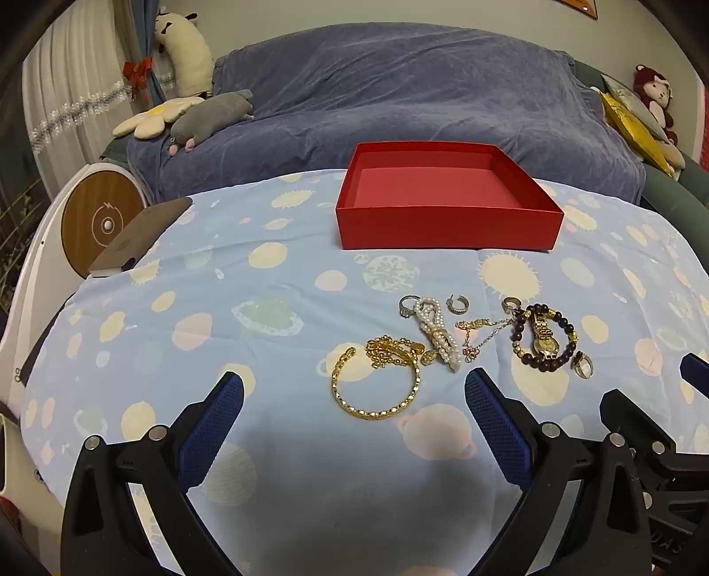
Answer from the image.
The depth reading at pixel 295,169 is 828 millimetres.
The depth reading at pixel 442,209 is 236 millimetres.
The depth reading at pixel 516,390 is 160 millimetres.
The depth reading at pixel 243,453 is 148 millimetres.
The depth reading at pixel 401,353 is 193 millimetres.
